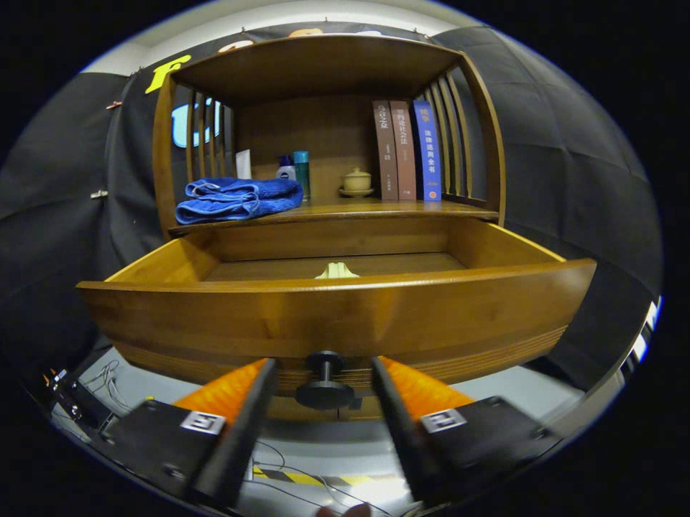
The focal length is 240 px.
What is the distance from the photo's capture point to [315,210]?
0.36m

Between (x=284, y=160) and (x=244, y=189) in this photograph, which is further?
(x=284, y=160)

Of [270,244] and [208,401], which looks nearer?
[208,401]

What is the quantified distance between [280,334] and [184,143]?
1.11m

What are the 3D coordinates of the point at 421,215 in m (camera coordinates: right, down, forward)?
(0.109, -0.071, 0.317)

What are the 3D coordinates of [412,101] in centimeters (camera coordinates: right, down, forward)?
(15.6, -39.1, 38.4)

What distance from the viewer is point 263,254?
17.64 inches

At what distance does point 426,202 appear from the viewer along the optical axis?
0.42 m

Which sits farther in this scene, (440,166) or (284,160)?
(284,160)

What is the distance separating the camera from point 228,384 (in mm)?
95

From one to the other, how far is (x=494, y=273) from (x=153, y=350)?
10.81 inches

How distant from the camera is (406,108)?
0.40 m

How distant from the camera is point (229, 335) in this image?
0.13 m

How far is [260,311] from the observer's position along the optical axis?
0.412 feet

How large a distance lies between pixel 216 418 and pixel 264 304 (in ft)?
0.25

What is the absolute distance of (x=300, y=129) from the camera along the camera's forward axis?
21.74 inches
